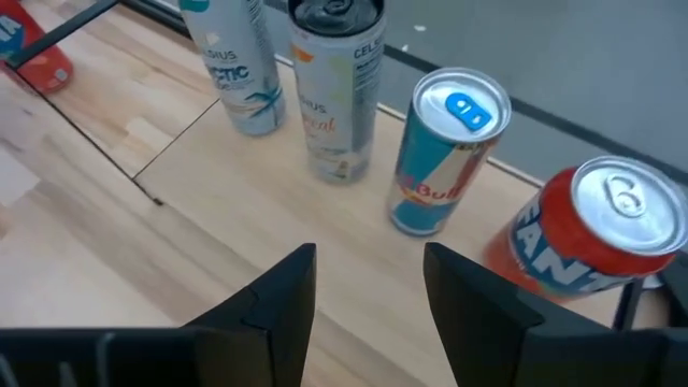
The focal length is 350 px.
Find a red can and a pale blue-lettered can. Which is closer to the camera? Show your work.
Red can: at (587, 242), depth ~ 16.6 cm
Pale blue-lettered can: at (239, 65), depth ~ 26.5 cm
Depths: 16.6 < 26.5
Closer: red can
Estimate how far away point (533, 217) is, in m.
0.197
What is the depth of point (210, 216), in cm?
31.0
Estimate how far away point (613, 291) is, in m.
0.276
